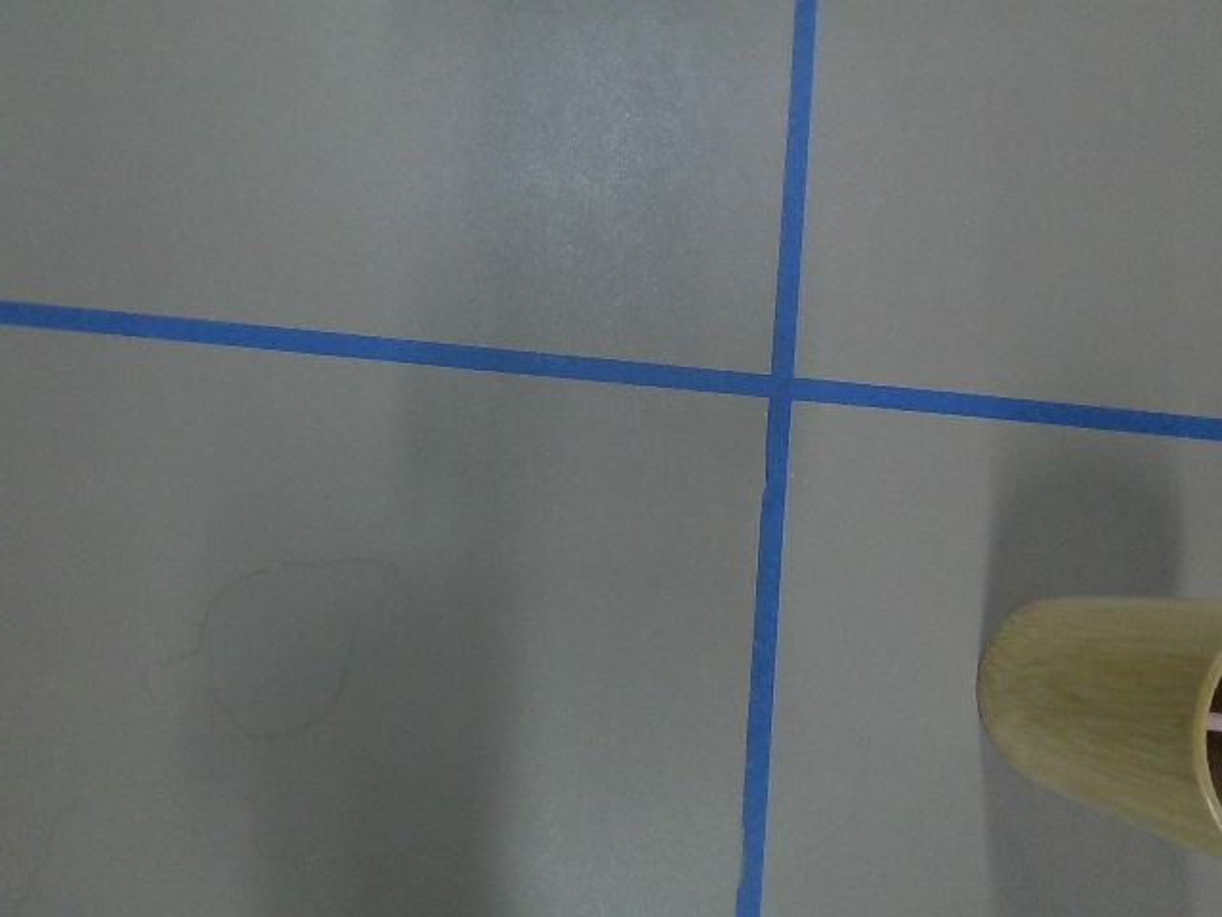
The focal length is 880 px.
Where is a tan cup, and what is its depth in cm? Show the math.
Position in the image: (1096, 688)
Opposite edges: (1099, 598), (1099, 807)
Size in the image = 807 - 598 = 209 px
True size ~ 7.4 cm
Distance = focal length * true size / size in the image = 880 * 7.4 / 209 = 31.2 cm
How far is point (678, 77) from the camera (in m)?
0.399
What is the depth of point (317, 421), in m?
0.371
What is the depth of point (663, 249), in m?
0.389
